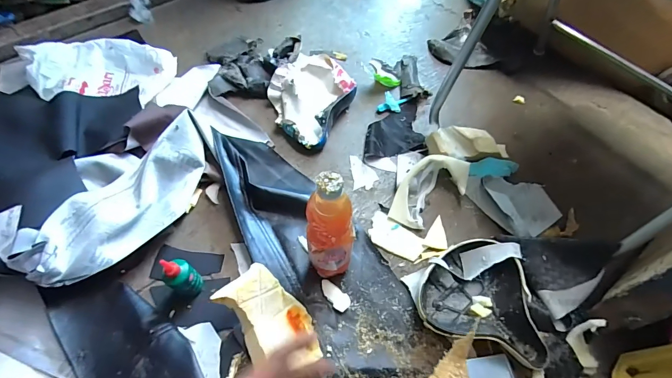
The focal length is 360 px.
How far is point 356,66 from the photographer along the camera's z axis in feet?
2.95

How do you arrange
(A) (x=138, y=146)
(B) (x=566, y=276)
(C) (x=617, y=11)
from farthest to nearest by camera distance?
(C) (x=617, y=11) > (A) (x=138, y=146) > (B) (x=566, y=276)

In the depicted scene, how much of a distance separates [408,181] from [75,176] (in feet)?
1.99

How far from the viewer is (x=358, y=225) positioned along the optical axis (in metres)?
0.67

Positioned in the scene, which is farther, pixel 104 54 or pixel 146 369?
pixel 104 54

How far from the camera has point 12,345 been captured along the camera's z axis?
21.13 inches

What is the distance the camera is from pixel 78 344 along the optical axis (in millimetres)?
529

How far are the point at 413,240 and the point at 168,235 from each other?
0.44m

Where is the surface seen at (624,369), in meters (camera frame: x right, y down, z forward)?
(0.433, 0.271, 0.543)

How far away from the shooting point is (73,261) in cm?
54.6

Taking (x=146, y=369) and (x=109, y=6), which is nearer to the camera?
(x=146, y=369)

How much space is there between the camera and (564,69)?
3.103 ft

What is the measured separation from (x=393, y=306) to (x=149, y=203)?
463 mm

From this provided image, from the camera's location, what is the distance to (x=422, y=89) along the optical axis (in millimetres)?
847

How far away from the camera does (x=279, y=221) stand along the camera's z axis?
67.5cm

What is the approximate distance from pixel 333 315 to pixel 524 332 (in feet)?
0.96

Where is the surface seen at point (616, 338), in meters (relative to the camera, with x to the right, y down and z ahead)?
(0.436, 0.232, 0.562)

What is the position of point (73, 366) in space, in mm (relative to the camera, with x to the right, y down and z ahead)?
(-373, 253, 515)

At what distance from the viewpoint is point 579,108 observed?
84.2cm

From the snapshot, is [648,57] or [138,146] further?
[648,57]

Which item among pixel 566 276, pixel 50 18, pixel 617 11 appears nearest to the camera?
pixel 566 276

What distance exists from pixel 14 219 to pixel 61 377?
252 mm

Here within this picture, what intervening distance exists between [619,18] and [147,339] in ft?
3.78
